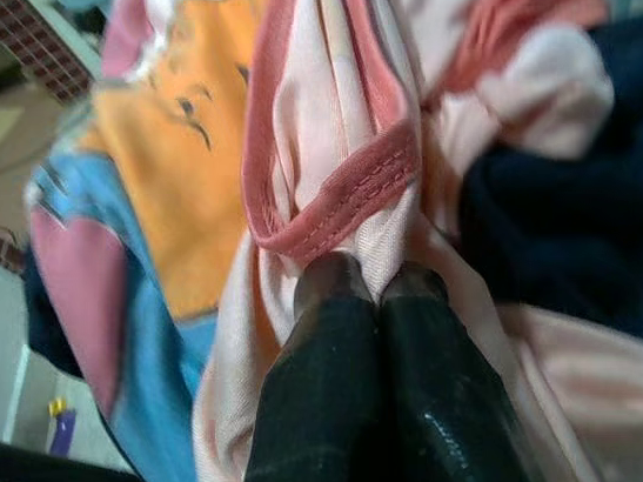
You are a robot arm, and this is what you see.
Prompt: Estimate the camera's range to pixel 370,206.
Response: 0.108 meters.

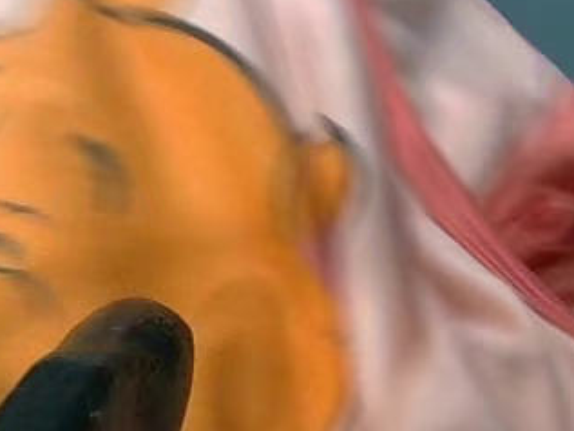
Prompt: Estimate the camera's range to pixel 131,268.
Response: 0.152 meters.

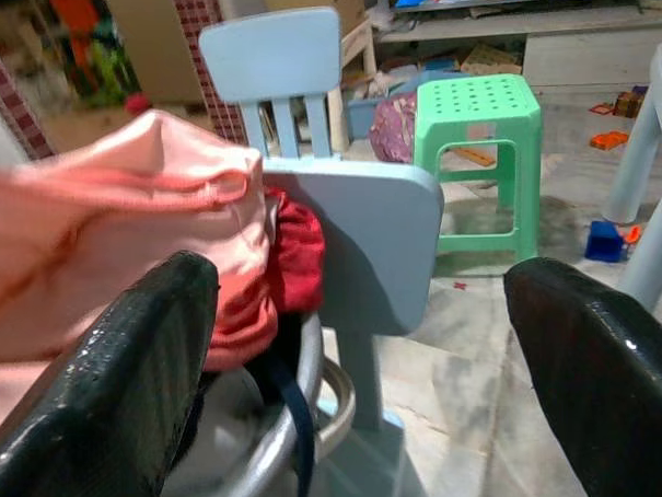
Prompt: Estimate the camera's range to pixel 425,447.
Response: 0.864 meters.

